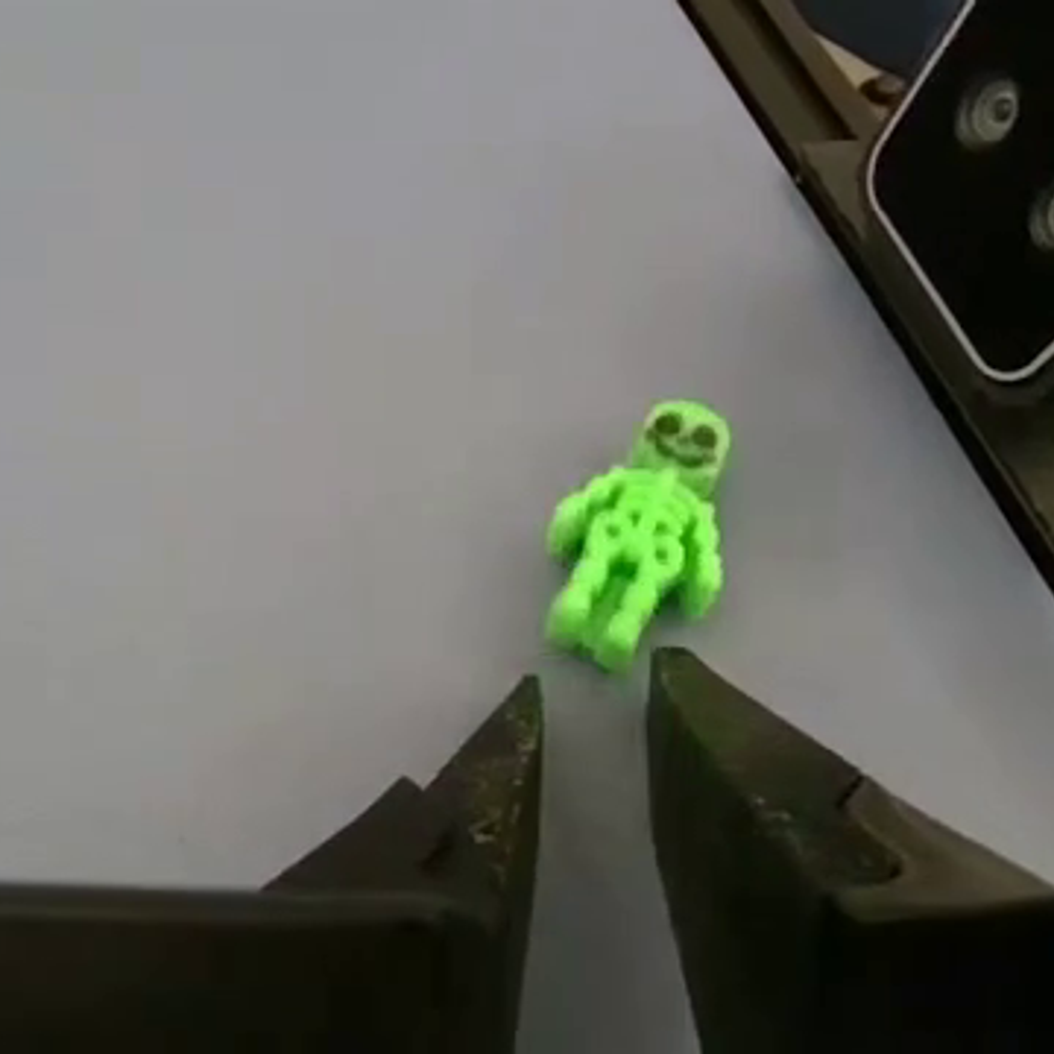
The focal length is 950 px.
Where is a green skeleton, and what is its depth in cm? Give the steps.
Location: (633, 537)
Endpoints: (551, 529), (718, 539)
Size in pixels = sqrt((718 - 551)^2 + (539 - 529)^2) = 167 px
Physical size: about 2.0 cm
Distance = focal length * physical size / size in pixels = 950 * 2.0 / 167 = 11.4 cm
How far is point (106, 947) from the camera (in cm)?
3.5
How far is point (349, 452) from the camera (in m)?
0.125
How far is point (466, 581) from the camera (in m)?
0.117
